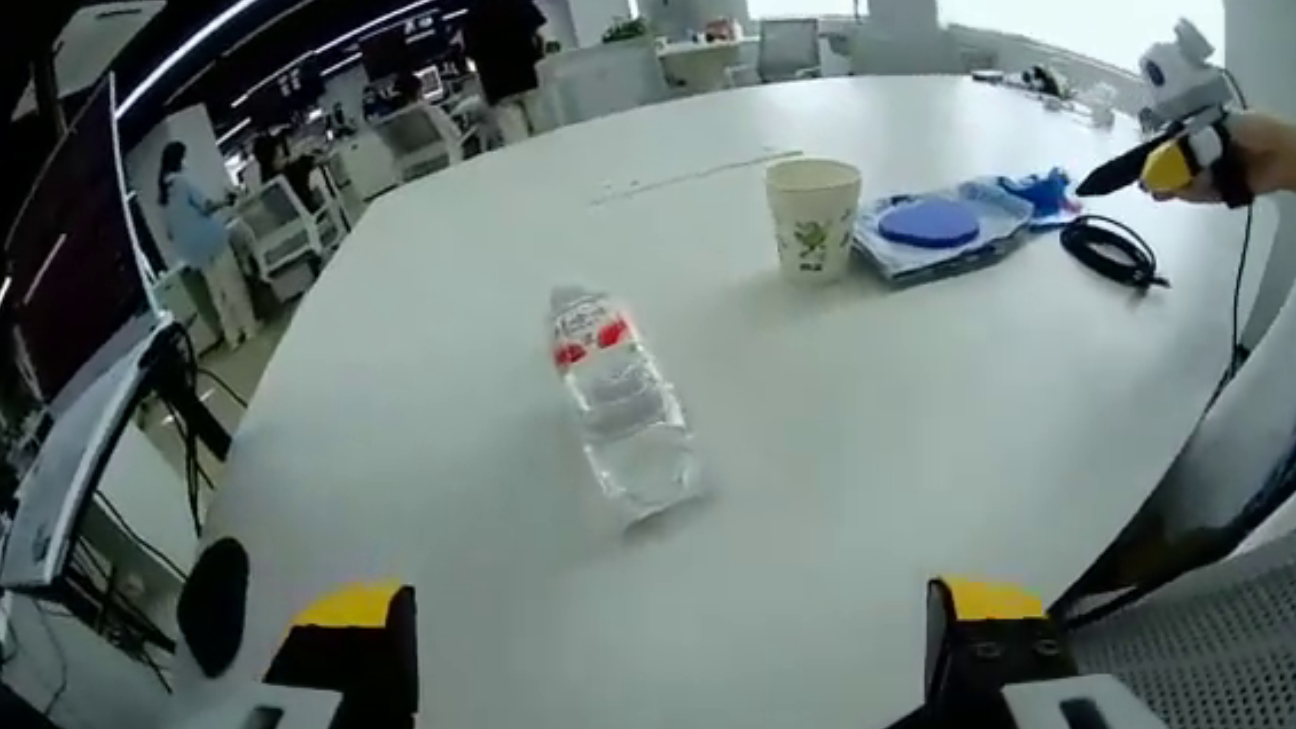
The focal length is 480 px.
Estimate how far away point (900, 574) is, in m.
0.180
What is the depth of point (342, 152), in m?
3.802
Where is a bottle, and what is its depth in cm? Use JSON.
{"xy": [634, 427], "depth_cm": 21.9}
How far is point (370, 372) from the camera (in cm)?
37.0
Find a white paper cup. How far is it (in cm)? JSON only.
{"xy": [810, 191], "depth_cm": 29.3}
